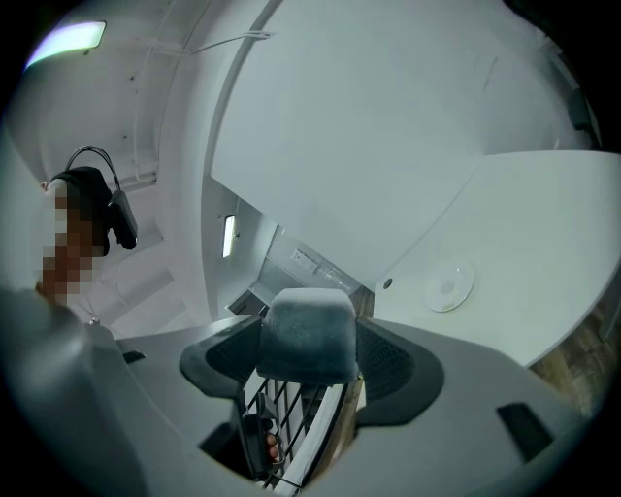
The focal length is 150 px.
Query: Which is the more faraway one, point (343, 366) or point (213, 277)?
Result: Point (213, 277)
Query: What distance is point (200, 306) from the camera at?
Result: Roughly 273.4 centimeters
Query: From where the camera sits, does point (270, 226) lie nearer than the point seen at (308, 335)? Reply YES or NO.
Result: NO
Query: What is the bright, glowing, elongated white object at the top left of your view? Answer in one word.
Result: Light
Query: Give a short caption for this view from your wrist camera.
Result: Fisheye view of a white tabletop
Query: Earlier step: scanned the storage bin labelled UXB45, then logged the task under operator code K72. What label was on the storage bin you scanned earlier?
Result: The storage bin was labelled UXB45.
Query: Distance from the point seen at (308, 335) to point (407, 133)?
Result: Roughly 73.7 centimeters
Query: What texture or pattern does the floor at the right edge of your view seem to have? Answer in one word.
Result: Woodgrain
